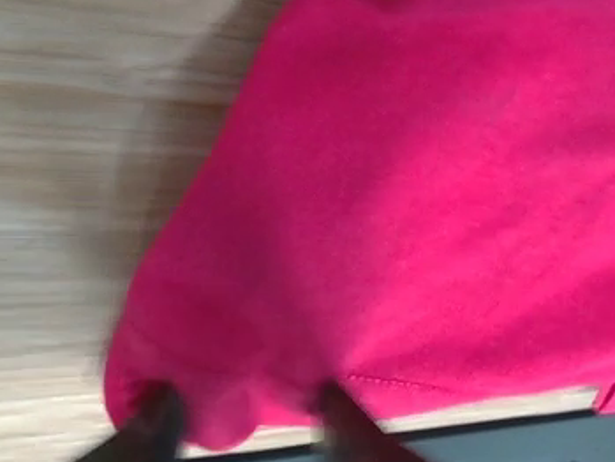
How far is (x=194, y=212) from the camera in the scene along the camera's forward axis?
0.115 m

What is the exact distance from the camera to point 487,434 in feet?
0.831

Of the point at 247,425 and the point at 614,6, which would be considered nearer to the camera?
the point at 614,6

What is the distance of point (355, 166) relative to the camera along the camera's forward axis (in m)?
0.112

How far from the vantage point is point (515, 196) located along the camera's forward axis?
0.416 ft

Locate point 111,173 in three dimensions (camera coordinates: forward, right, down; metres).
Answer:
(0.109, -0.031, -0.009)

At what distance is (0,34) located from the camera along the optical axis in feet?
0.284

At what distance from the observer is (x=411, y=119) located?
0.108m

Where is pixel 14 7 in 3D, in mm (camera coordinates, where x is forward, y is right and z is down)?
(85, -35, -27)

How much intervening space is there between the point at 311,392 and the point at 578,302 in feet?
0.205

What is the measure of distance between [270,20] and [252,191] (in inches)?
1.07

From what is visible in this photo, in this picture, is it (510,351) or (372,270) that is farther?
(510,351)

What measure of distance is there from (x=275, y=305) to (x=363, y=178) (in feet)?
0.105

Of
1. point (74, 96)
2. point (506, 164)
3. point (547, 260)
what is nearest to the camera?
point (74, 96)

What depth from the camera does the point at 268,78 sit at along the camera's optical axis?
0.101 m

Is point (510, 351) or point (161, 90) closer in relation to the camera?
point (161, 90)

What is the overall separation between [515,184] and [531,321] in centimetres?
4.5

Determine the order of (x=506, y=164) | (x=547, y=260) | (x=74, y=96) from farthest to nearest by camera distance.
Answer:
(x=547, y=260), (x=506, y=164), (x=74, y=96)

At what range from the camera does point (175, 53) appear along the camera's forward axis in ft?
0.316

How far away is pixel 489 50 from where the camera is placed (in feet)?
0.339

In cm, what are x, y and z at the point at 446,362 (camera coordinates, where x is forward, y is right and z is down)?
(15.8, 3.2, 3.0)

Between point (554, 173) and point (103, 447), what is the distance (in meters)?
0.089

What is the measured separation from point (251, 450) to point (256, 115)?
0.134 m
